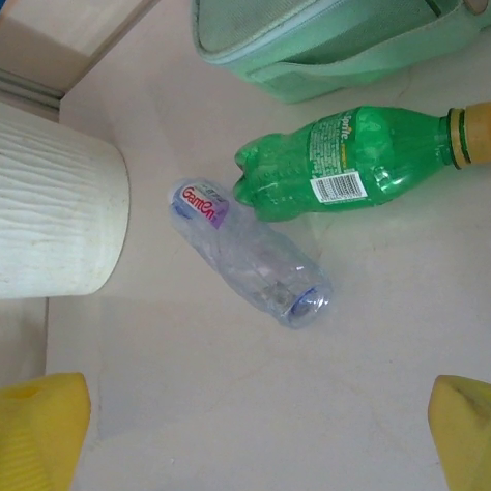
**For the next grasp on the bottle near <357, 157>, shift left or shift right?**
right

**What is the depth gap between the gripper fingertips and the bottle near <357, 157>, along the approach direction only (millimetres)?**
~153 mm

